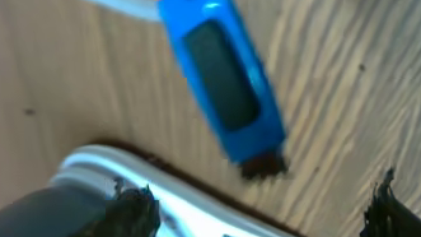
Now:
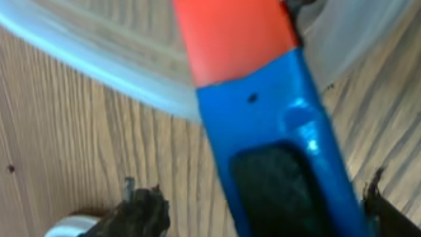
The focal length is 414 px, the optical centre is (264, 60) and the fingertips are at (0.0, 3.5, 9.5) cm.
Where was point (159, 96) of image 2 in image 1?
[135, 7]
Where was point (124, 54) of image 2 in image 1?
out of view
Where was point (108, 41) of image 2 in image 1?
out of view
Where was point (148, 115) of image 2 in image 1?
[140, 52]
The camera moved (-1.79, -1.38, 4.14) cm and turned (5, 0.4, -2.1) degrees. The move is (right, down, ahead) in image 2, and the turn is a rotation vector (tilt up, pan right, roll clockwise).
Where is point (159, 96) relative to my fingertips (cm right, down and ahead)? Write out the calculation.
Same point in image 1: (135, 7)
Lens distortion: small
Without the rotation = (135, 7) rotated by (-5, -0.4, 2.1) degrees = (134, 39)
Parallax in y = 39 - 96 = -57 px
Pixels from centre = 39 - 60 = -21 px
Depth = (focal length * move down - pixels from centre * move ahead) / parallax = (414 * (-1.38) - (-21) * 4.14) / (-57) = (-571.32 - (-86.94)) / (-57) = -484.38 / (-57) = 8.5 cm
Right of the camera = (x - centre x) * depth / focal length = (159 - 264) * 8.5 / 414 = -2.2 cm
Down from the camera = (y - centre y) * depth / focal length = (96 - 60) * 8.5 / 414 = 0.7 cm
Offset = (right, down, depth) - fingertips = (-2.2, 0.7, 8.5) - (0.0, 3.5, 9.5) = (-2.2, -2.8, -1.0) cm
Is that point where the fingertips would close? no
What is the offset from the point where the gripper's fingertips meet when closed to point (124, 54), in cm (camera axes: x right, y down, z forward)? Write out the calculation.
Same point in image 1: out of view, so can't triangulate
Estimated depth ~ 9.1 cm
Right of the camera = (x - centre x) * depth / focal length = (124 - 264) * 9.1 / 414 = -3.1 cm
Down from the camera = (y - centre y) * depth / focal length = (54 - 60) * 9.1 / 414 = -0.1 cm
Offset = (right, down, depth) - fingertips = (-3.1, -0.1, 9.1) - (0.0, 3.5, 9.5) = (-3.1, -3.6, -0.4) cm
Is that point where the fingertips would close? no
